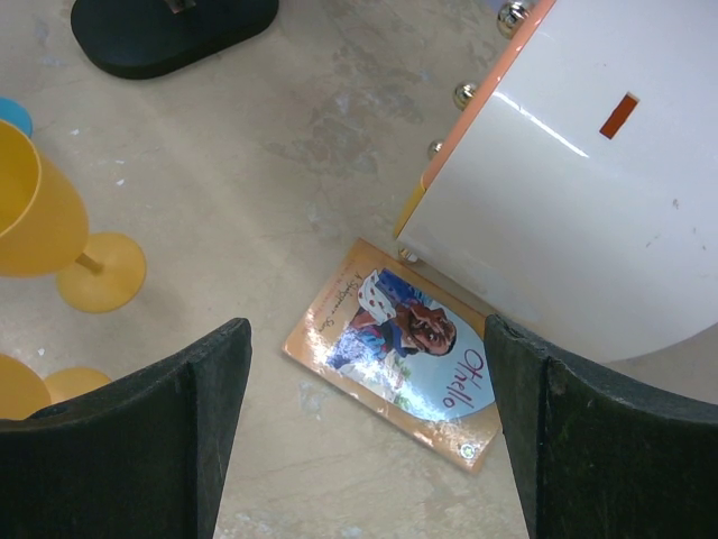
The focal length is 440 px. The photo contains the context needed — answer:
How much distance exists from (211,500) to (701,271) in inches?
9.42

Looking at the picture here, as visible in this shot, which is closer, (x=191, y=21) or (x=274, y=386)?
(x=274, y=386)

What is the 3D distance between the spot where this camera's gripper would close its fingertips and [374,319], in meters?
0.254

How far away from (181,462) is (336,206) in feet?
1.184

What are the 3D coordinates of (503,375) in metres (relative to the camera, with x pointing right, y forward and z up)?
(0.040, 0.128, -0.029)

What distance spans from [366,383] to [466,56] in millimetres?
392

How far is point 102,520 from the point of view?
7.1 centimetres

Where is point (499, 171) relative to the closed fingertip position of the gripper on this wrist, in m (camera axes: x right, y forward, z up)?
(0.071, 0.079, 0.070)

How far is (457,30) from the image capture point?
0.524 metres

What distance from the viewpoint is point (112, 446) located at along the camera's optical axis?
0.070 metres

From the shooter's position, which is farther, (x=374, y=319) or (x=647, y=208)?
(x=374, y=319)

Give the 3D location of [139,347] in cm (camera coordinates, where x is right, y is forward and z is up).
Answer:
(-19.6, 37.8, -6.2)

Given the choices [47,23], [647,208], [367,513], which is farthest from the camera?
[47,23]

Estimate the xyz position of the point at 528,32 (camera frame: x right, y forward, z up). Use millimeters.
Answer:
(77, 208, 116)

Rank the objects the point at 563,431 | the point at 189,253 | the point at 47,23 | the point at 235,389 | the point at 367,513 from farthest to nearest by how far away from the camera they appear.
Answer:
1. the point at 47,23
2. the point at 189,253
3. the point at 367,513
4. the point at 235,389
5. the point at 563,431

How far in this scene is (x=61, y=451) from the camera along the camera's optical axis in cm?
5.9

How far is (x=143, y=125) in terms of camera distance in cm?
43.7

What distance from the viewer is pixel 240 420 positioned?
0.371m

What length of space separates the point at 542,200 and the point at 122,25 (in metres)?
0.457

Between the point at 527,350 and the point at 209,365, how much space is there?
0.260ft

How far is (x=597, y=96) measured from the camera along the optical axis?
207 millimetres

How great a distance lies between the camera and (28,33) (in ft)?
1.476

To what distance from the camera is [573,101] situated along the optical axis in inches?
8.20

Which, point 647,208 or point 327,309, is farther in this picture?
point 327,309

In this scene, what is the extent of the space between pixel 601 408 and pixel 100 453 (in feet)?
0.267

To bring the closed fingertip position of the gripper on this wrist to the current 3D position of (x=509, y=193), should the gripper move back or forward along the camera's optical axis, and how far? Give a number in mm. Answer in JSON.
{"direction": "forward", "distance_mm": 84}

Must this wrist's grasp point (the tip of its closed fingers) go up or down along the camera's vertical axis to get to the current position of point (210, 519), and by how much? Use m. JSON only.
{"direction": "down", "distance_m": 0.047}
